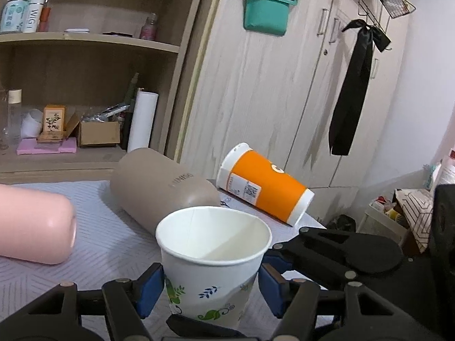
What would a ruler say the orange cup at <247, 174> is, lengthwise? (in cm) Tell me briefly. It comes to about 13.9 centimeters.
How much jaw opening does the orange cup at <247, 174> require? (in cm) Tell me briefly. It's about 6.8 centimeters across.
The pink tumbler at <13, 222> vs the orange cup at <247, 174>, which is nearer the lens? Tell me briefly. I'd say the pink tumbler.
